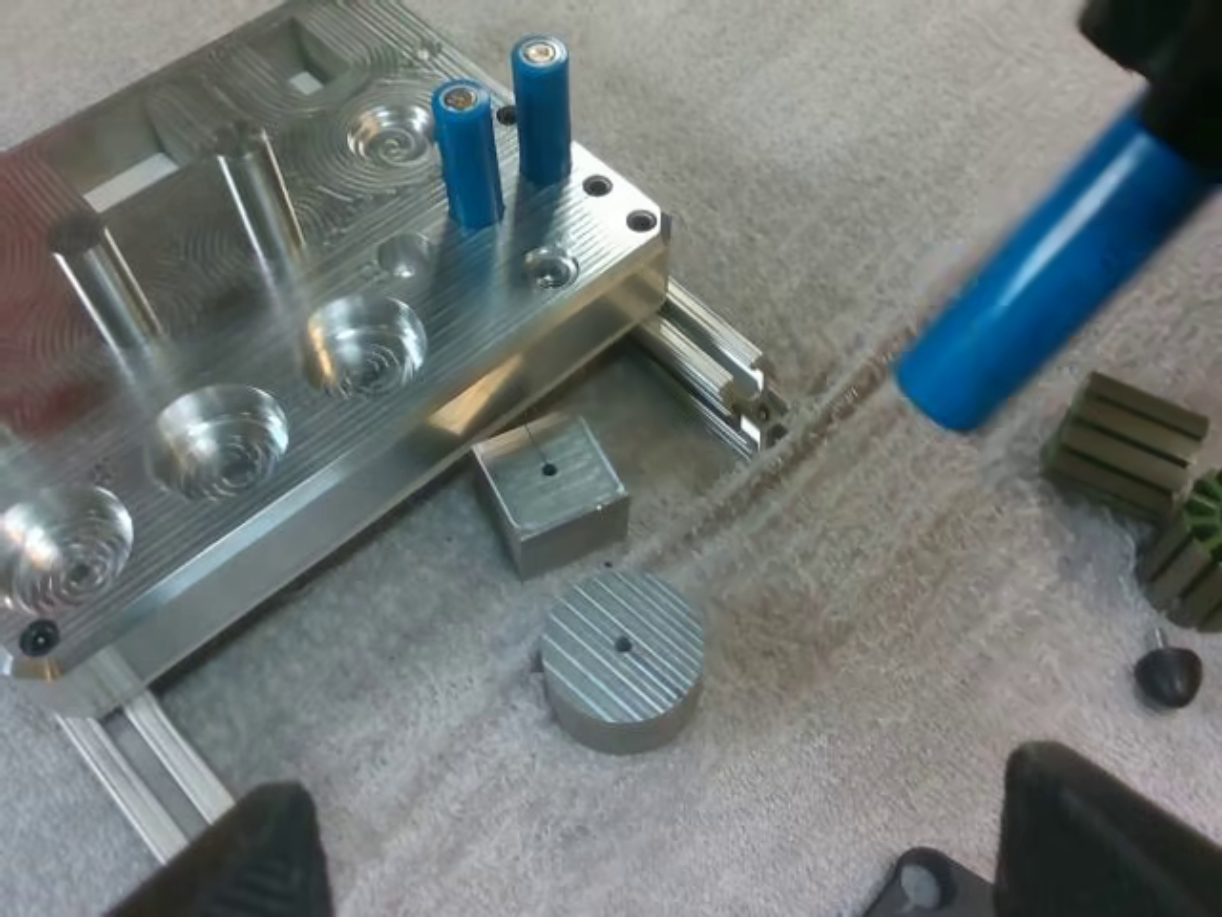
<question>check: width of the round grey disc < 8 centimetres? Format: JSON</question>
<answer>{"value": true}</answer>
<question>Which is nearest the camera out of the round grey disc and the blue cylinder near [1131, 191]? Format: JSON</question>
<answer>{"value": "blue cylinder"}</answer>
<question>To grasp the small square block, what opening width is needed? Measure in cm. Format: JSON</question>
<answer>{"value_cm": 4.0}</answer>
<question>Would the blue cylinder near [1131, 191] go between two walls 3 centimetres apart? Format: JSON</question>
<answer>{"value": true}</answer>
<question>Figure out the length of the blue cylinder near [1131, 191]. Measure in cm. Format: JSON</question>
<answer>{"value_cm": 5.0}</answer>
